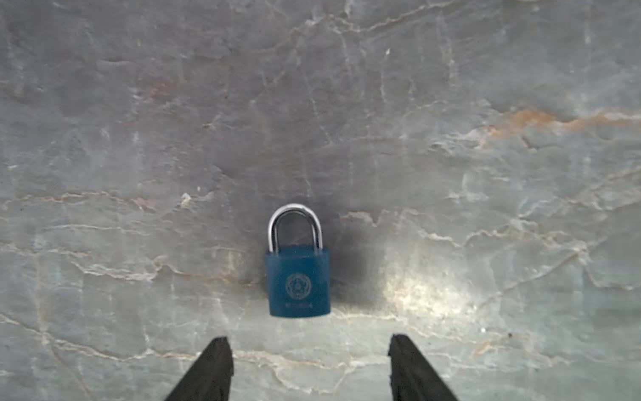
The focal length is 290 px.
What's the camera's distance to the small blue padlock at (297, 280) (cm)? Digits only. 11.0
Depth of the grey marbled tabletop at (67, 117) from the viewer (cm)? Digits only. 10.6
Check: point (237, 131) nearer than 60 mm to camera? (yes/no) no
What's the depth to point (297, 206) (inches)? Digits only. 4.5
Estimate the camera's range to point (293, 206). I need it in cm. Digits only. 11.4
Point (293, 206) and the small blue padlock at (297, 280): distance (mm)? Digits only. 26
